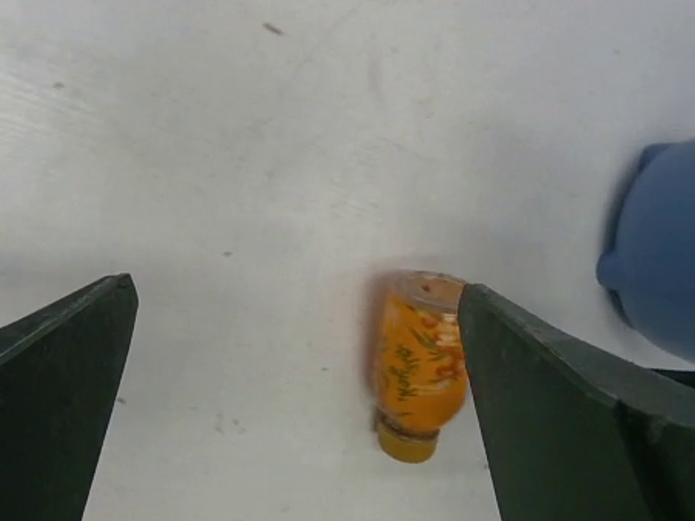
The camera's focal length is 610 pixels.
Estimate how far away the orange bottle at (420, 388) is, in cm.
39.4
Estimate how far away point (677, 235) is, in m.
0.471
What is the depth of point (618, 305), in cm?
56.1
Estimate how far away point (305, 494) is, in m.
0.394
